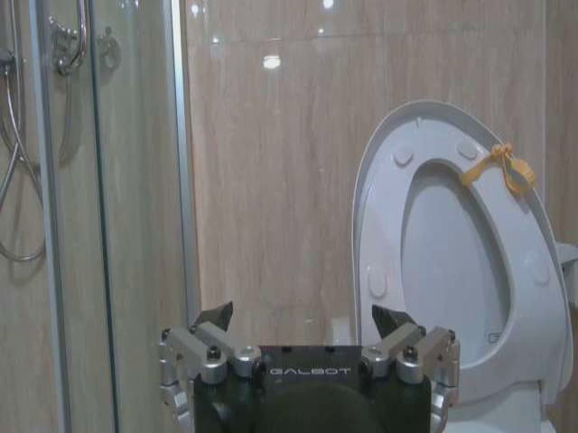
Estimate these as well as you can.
[request] Is point (76, 209) more remote from the camera than point (192, 296)?
[reply] No
[request] the depth at point (366, 183)? Answer in centimeters. Tell me briefly.
[reply] 62.4 centimetres from the camera.
[request] Point (314, 61) and point (107, 319): which of them is farther from the lens? Answer in a sentence.
[reply] That's point (314, 61).
[request] Give the depth of point (42, 354) relative to the camera. Answer in centimeters. Tell me briefly.
[reply] About 85.1 centimetres.
[request] How far is point (161, 125) from me, looking through this camera? Answer in centimeters. Tell me briefly.
[reply] Close to 74.8 centimetres.
[request] How far is point (42, 354) from point (107, 319)? Answer in centimeters. Answer in a sentence.
[reply] My estimate is 53.6 centimetres.
[request] How far from point (192, 296) is point (366, 183)? Answer in centimeters. Tell me briefly.
[reply] Around 55.5 centimetres.
